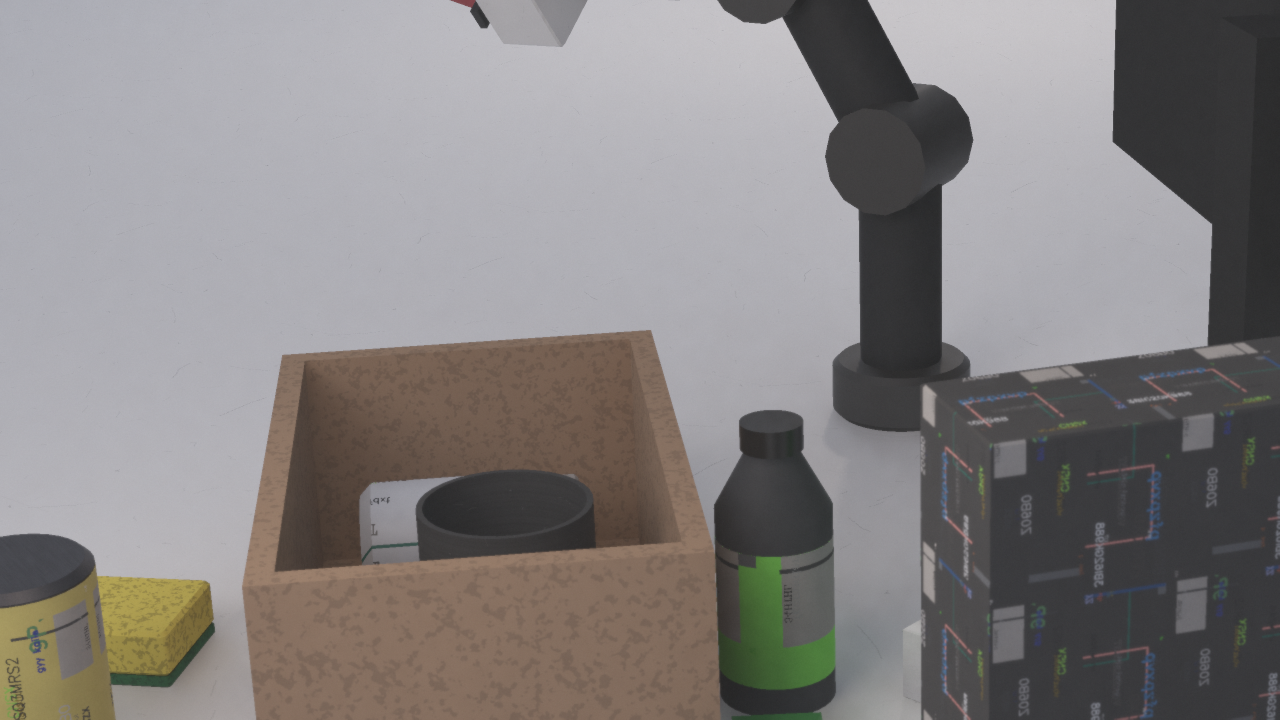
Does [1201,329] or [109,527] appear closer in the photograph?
[109,527]

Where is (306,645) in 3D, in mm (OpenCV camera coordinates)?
(-142, 121, 1005)

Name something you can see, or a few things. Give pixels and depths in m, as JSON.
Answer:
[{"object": "bottle", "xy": [775, 574], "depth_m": 1.092}]

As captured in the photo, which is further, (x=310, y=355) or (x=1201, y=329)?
(x=1201, y=329)

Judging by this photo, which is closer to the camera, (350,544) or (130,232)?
(350,544)

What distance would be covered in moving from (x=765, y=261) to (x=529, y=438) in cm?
55.3

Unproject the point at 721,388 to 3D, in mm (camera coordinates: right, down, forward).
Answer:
(53, 19, 1546)

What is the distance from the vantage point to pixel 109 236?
195.2 centimetres

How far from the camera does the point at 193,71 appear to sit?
2.55 metres

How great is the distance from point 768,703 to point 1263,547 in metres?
0.45

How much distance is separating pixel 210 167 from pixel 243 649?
1.02 meters

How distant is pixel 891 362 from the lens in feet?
4.79

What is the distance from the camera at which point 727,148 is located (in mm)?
2141

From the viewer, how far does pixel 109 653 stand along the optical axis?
1.17m

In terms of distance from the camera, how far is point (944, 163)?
142.1 cm

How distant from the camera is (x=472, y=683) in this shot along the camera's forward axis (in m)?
1.02

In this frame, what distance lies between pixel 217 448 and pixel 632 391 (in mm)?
330

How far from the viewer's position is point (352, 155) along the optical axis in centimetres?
217.5
